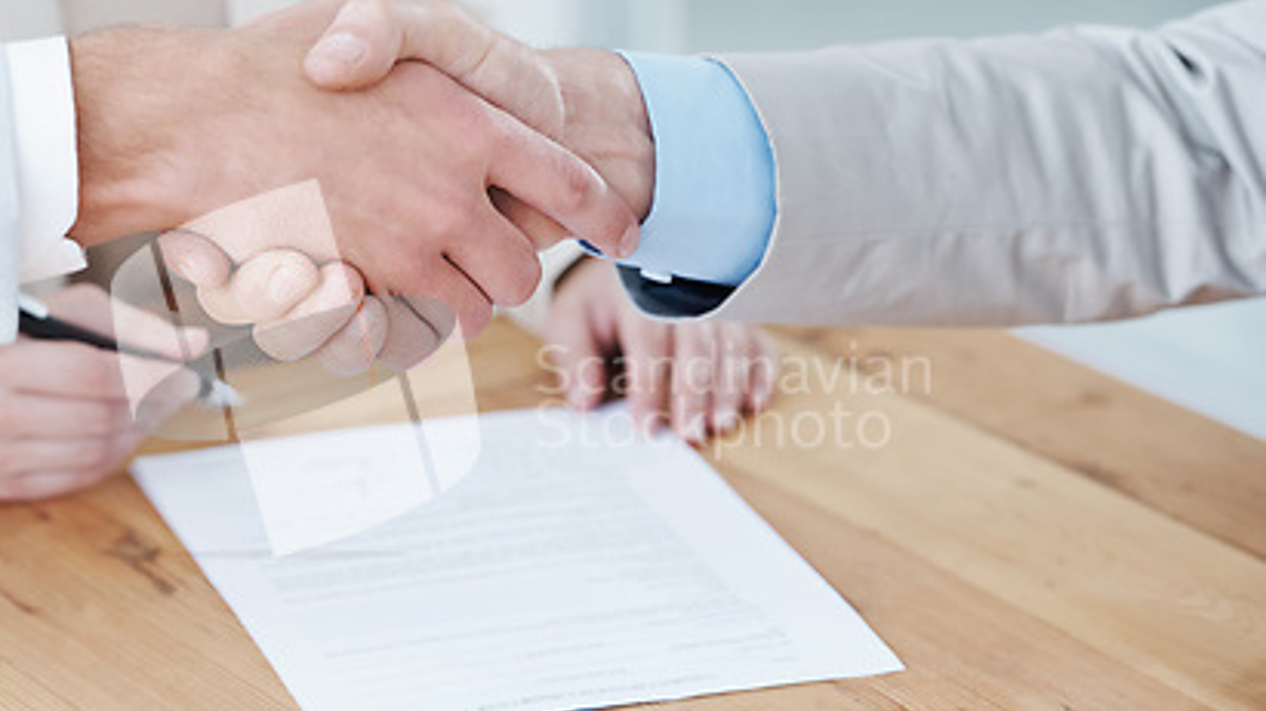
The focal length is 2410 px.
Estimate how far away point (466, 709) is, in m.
0.825
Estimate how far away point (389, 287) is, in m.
0.948
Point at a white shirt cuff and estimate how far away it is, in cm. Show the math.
Pixel: (44, 158)
Edges: (38, 41), (50, 275)
Apparent size = sqrt((50 - 38)^2 + (275 - 41)^2) = 234 px
Real size ≈ 8.5 cm
Distance from the camera = focal length * real size / apparent size = 2410 * 8.5 / 234 = 87.5 cm
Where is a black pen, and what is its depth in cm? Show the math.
Pixel: (87, 337)
Edges: (20, 312), (241, 401)
Apparent size = sqrt((241 - 20)^2 + (401 - 312)^2) = 238 px
Real size ≈ 10.1 cm
Distance from the camera = focal length * real size / apparent size = 2410 * 10.1 / 238 = 102.3 cm
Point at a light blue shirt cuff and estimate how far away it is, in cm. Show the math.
Pixel: (703, 173)
Edges: (688, 56), (716, 281)
Apparent size = sqrt((716 - 688)^2 + (281 - 56)^2) = 227 px
Real size ≈ 9.3 cm
Distance from the camera = focal length * real size / apparent size = 2410 * 9.3 / 227 = 98.7 cm
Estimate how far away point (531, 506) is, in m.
0.962
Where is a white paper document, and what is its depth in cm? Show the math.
Pixel: (503, 577)
Edges: (177, 534), (897, 663)
Apparent size = sqrt((897 - 177)^2 + (663 - 534)^2) = 731 px
Real size ≈ 27.4 cm
Distance from the camera = focal length * real size / apparent size = 2410 * 27.4 / 731 = 90.3 cm
